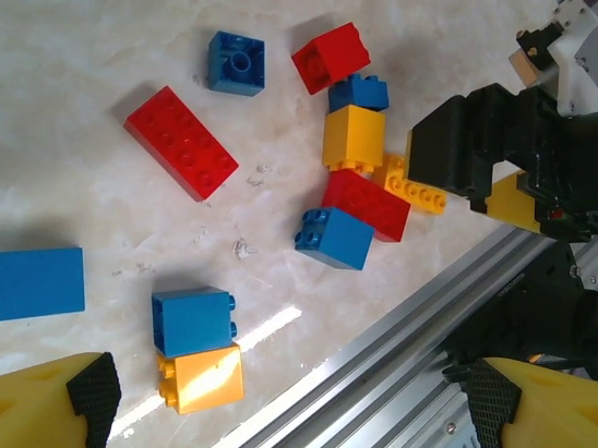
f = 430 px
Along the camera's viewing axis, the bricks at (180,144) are 10 inches out.
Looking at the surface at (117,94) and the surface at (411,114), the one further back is the surface at (411,114).
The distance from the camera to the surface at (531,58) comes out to 11 inches.
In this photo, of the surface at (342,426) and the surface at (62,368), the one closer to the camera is the surface at (62,368).
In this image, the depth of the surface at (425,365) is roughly 14 inches.
